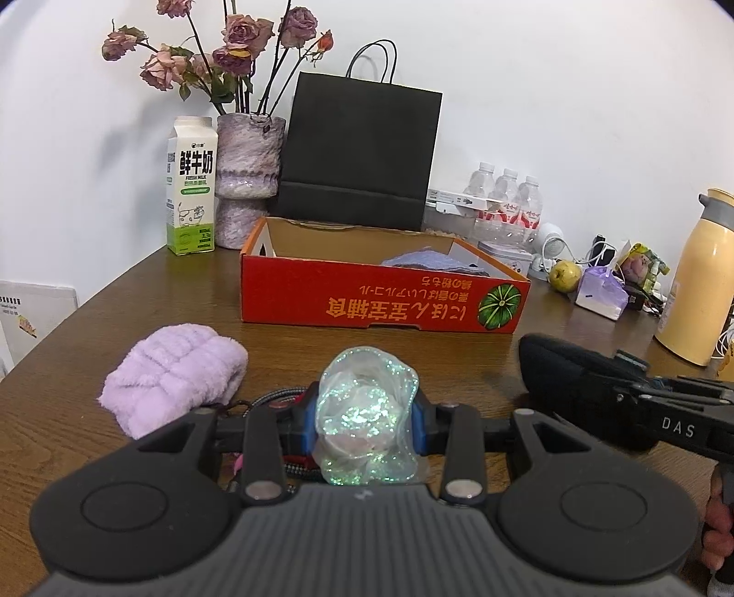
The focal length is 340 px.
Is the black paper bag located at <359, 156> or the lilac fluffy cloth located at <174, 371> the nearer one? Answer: The lilac fluffy cloth
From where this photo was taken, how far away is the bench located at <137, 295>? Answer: 36.0 cm
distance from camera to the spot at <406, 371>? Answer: 13.6 cm
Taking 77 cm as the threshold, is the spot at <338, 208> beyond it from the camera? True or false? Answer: False
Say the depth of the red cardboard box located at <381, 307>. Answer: 35.9 cm
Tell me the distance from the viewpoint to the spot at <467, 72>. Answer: 59.7 cm
